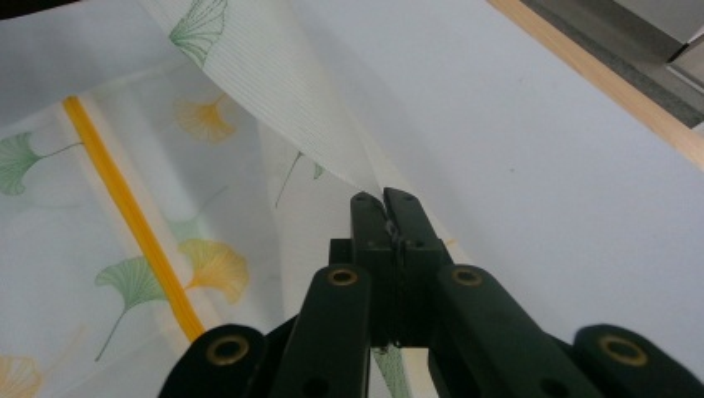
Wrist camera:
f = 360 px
Estimate how far from the lens the spot at [57, 113] is. Tell me briefly. -> Around 27.2 cm.
At which pixel can you see the cloth, and how far away, in cm? -> [274, 75], 16.3 cm
What's the depth of the spot at [525, 141] in this frame? Tell me briefly. -> Somewhere near 29.0 cm.
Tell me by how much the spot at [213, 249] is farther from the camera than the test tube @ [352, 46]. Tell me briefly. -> The camera can't see the test tube from here.
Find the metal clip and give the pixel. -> This photo doesn't show any metal clip.
